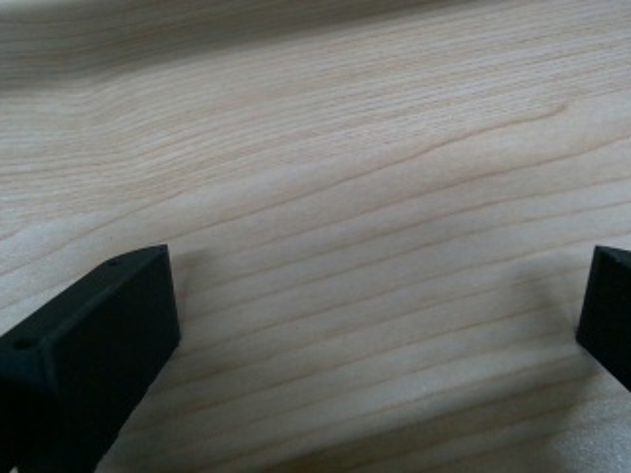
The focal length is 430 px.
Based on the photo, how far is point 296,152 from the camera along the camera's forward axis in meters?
0.139

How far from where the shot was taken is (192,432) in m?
0.101

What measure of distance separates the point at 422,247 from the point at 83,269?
0.095 metres

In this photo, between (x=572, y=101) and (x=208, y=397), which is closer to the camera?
(x=208, y=397)

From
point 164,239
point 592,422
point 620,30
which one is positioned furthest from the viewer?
point 620,30

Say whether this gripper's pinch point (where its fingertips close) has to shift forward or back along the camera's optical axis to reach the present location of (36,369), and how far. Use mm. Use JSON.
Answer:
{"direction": "back", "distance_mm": 54}

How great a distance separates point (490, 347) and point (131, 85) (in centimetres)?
15.2

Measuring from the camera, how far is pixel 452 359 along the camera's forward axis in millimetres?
105

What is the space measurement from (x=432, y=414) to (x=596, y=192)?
8.4 cm

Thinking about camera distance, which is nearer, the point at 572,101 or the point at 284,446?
the point at 284,446

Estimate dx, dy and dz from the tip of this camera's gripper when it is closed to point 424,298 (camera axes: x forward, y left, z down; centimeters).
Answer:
(0.1, -1.4, 1.0)

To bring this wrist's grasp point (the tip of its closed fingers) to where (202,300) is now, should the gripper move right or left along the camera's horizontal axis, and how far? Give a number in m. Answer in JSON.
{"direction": "left", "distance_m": 0.046}

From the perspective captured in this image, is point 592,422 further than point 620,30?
No

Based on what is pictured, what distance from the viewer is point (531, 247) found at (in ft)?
0.387

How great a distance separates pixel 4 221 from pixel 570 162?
0.571ft

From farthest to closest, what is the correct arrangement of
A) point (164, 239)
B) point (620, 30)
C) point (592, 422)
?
point (620, 30)
point (164, 239)
point (592, 422)

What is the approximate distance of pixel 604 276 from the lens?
0.258 feet

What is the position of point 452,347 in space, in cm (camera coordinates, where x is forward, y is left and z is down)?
(10.6, -3.5, 2.8)

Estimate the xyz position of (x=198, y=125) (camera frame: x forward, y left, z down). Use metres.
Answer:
(0.149, 0.040, -0.038)

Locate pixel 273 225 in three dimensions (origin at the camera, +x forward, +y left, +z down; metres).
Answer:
(0.125, 0.012, -0.003)

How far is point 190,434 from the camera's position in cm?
10.1

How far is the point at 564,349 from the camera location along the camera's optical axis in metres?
0.104

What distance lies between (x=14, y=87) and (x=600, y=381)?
21.5cm

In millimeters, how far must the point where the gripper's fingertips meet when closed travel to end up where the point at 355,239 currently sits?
12

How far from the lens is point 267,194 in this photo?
131 millimetres

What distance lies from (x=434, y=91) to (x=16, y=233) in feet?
0.465

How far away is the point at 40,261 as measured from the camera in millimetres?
123
